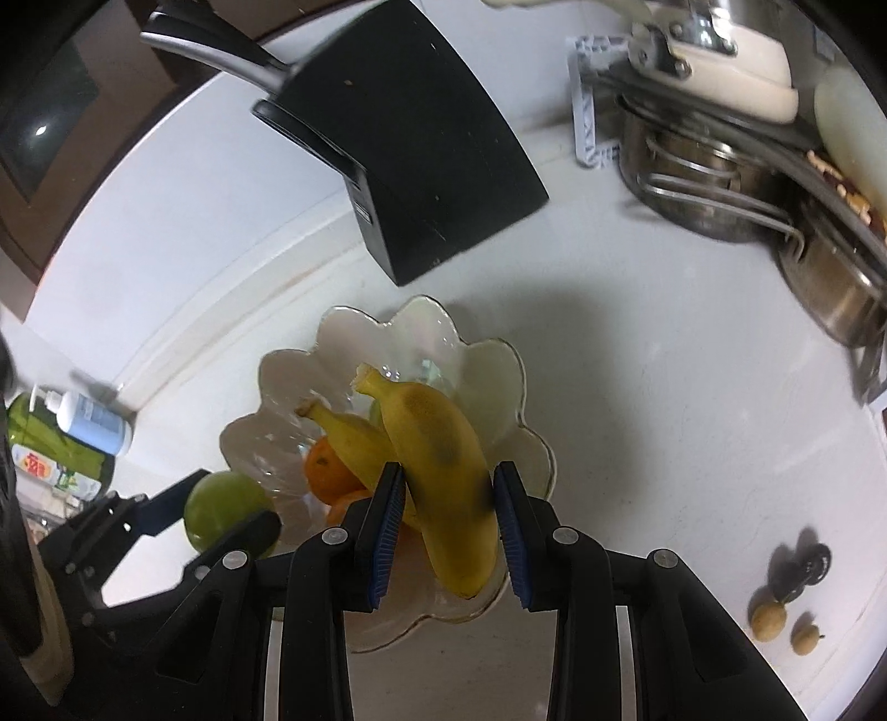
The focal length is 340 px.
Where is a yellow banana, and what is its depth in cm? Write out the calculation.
Position in the image: (436, 444)
Opposite edges: (408, 484), (482, 452)
Size in pixels = sqrt((482 - 408)^2 + (484 - 452)^2) = 81 px
True size: about 2.8 cm
Depth = focal length * true size / size in pixels = 340 * 2.8 / 81 = 11.8 cm
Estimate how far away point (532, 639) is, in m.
0.146
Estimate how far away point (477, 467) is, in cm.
11.4
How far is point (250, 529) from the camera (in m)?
0.117
